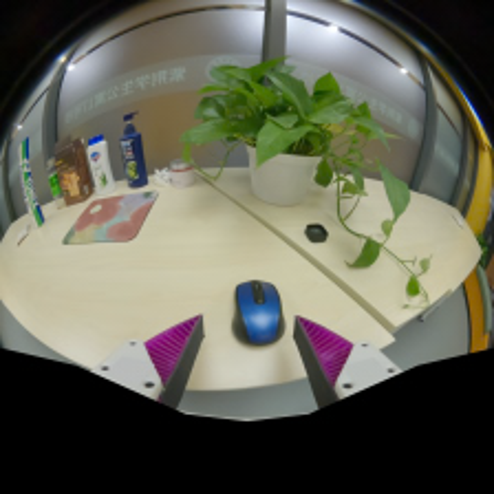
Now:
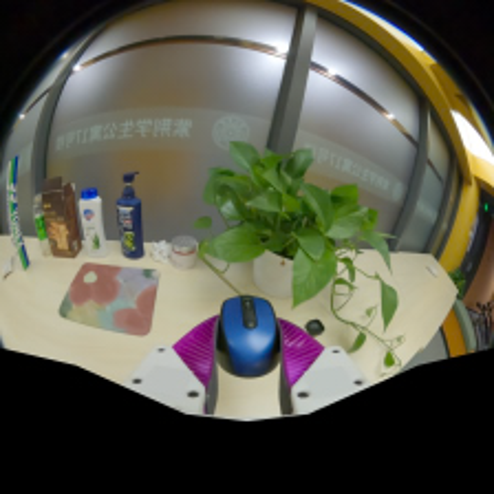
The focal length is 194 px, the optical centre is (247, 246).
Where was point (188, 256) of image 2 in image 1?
[186, 173]
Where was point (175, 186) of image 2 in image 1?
[177, 122]
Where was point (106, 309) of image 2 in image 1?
[103, 227]
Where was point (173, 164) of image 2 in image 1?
[173, 104]
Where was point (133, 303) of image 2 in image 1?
[128, 217]
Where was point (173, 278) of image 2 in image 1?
[170, 195]
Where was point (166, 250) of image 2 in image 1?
[168, 174]
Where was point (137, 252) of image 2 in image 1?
[141, 181]
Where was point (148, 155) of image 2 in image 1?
[150, 102]
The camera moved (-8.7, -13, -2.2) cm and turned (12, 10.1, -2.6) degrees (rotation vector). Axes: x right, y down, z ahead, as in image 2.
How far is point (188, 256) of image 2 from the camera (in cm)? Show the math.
In image 1: (186, 173)
Lens distortion: too large to triangulate
Estimated depth ≈ 48.7 cm
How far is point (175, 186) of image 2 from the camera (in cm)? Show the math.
In image 1: (177, 122)
Lens distortion: too large to triangulate
Estimated depth ≈ 60.0 cm
